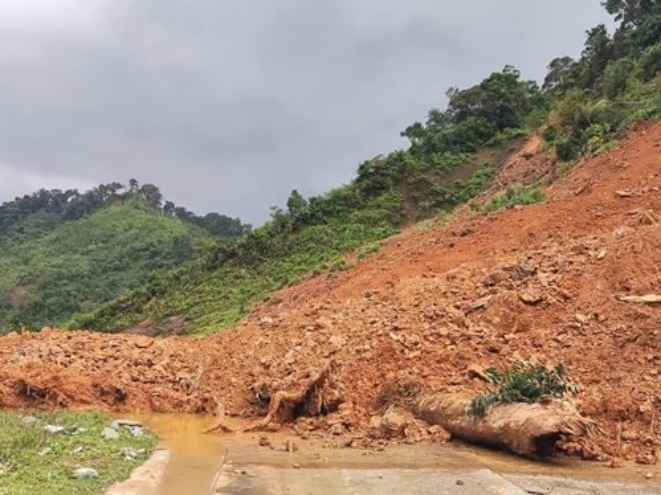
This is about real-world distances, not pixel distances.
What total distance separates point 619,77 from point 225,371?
24717 millimetres

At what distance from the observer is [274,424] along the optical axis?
9.58 metres

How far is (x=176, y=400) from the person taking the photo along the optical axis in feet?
37.6

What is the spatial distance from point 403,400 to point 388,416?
0.53 m

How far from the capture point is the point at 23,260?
198ft

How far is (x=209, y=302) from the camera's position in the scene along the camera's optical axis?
28455 millimetres

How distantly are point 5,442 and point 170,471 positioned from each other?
177cm

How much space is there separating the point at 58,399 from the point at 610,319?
839cm

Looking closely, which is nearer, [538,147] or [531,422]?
[531,422]

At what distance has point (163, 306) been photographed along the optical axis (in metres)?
30.2

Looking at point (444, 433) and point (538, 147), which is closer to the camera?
point (444, 433)

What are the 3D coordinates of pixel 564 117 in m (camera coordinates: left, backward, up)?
(-8.32, -24.58, 4.63)

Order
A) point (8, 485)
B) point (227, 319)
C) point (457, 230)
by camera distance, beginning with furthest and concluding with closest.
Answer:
point (227, 319) > point (457, 230) > point (8, 485)

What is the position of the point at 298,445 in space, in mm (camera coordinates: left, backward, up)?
(380, -8324, -2370)

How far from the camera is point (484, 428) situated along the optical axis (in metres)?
7.62

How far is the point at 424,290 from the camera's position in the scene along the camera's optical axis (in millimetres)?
12679

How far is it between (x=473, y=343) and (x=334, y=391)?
2093 mm

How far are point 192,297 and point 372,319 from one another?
63.3ft

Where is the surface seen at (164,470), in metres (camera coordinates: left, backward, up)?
(1.66, -6.97, -2.23)

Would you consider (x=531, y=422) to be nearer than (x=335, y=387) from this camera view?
Yes

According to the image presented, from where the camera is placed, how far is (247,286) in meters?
28.6

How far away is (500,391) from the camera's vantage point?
7.78 meters

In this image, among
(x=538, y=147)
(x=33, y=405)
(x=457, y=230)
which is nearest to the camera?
(x=33, y=405)
